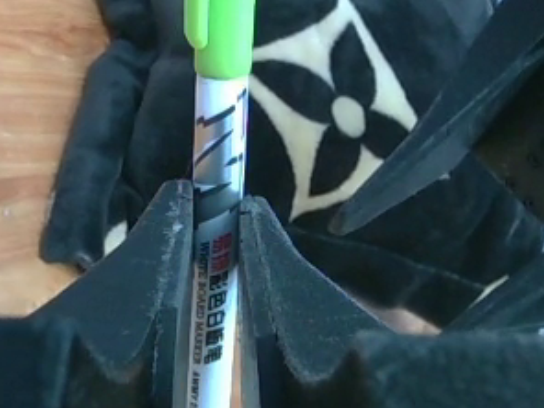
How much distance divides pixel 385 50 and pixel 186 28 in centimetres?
30.9

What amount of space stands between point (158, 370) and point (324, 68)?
0.33m

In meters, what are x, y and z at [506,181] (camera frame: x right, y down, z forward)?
(0.085, -0.009, 0.270)

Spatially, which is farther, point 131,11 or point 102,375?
point 131,11

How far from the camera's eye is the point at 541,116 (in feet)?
0.82

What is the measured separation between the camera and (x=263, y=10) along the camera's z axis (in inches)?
15.90

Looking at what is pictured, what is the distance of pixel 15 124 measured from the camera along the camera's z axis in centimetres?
36.5

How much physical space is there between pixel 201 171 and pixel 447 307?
0.44 m

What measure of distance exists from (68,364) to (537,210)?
0.820ft

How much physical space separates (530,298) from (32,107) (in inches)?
10.87

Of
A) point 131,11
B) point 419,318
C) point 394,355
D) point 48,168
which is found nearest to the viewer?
point 394,355

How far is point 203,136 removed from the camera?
0.14 metres

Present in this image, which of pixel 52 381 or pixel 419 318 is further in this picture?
pixel 419 318

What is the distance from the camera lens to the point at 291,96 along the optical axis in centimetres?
38.9

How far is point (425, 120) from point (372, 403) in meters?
0.20

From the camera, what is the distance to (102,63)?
1.441 feet

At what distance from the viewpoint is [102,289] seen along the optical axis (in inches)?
3.66

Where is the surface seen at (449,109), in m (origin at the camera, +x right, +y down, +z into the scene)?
(0.055, -0.030, 0.226)

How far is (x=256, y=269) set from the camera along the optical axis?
10.4 centimetres

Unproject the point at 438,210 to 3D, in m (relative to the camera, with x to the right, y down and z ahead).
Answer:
(0.107, 0.003, 0.480)

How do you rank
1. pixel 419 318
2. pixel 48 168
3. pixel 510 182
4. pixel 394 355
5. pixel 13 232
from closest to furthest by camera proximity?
pixel 394 355
pixel 510 182
pixel 13 232
pixel 48 168
pixel 419 318

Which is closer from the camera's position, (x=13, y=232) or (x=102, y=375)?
(x=102, y=375)

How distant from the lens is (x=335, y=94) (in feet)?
1.30
